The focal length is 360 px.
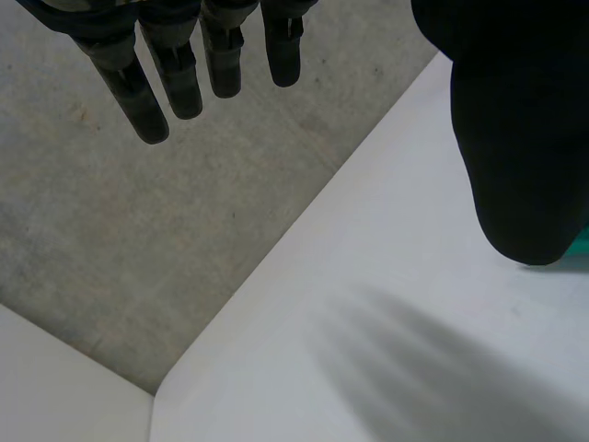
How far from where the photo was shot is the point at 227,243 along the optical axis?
0.698 metres

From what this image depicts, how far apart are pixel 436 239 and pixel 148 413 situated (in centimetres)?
55.9

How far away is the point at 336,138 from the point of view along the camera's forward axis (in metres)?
0.740

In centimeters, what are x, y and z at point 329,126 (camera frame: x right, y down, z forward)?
(6.8, -19.8, 73.3)

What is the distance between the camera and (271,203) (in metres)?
0.715

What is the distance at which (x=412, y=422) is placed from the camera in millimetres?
238

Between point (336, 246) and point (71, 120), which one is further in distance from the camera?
point (71, 120)

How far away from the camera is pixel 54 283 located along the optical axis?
616mm

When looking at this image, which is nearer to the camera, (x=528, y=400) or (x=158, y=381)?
(x=528, y=400)

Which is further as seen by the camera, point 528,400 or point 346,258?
point 346,258

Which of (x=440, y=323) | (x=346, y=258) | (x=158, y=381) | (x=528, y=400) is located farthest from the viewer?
(x=158, y=381)

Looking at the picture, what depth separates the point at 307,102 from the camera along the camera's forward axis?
28.09 inches

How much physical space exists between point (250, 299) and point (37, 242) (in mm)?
371

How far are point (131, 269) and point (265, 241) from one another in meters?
0.252

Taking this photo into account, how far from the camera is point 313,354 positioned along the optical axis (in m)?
0.369

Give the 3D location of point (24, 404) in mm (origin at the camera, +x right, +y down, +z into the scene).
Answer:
(-356, 238, 472)

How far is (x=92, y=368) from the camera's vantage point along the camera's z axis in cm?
61.4

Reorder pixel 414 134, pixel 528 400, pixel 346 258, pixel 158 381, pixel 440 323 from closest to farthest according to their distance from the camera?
pixel 528 400, pixel 440 323, pixel 346 258, pixel 414 134, pixel 158 381

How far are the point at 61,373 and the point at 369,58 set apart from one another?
796 mm

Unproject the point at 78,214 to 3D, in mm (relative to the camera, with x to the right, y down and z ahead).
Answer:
(-371, -17, 614)

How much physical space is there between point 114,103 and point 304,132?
0.343 meters

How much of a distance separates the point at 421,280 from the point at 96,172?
0.558m

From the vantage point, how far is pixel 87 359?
0.627 meters
